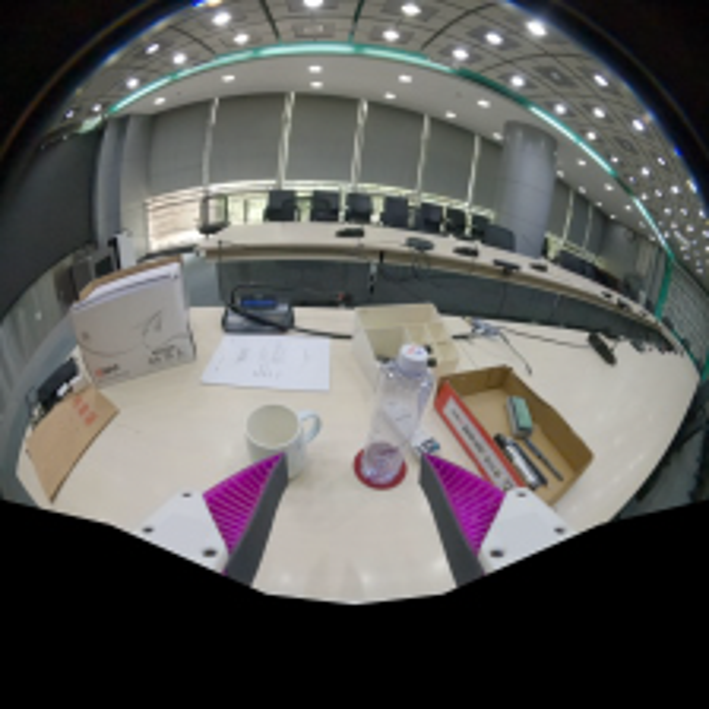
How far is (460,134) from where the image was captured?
420.1cm

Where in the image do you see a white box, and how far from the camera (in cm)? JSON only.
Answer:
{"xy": [134, 321], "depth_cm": 45.2}

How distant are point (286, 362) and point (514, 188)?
463.8 cm

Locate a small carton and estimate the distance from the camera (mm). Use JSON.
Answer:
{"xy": [403, 327], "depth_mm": 648}

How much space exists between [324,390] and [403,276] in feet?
6.935

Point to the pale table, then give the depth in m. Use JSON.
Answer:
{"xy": [333, 523], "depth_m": 0.344}

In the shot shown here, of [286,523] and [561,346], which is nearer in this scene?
[286,523]

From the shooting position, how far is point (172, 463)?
370mm

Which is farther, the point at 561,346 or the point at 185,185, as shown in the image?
the point at 185,185

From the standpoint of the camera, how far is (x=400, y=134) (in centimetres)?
407.5

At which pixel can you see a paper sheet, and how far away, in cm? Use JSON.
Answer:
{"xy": [267, 362], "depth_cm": 62.7}

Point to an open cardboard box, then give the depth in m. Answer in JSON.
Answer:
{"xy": [508, 428], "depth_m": 0.526}

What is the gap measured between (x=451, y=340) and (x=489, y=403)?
0.594 ft

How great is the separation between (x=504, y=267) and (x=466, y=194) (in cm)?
458.3

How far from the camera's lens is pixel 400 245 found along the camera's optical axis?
1.850 m

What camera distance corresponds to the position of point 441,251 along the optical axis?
6.244ft

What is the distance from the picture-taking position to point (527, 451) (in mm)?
474

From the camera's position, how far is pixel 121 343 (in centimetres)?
45.3

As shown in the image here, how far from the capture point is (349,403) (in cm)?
55.3

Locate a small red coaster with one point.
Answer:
(359,470)

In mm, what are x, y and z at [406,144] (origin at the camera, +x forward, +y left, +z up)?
(4229, -1000, 4139)

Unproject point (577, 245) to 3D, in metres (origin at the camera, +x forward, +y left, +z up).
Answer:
(6.036, -7.035, 3.424)

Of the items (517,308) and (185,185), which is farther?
(185,185)
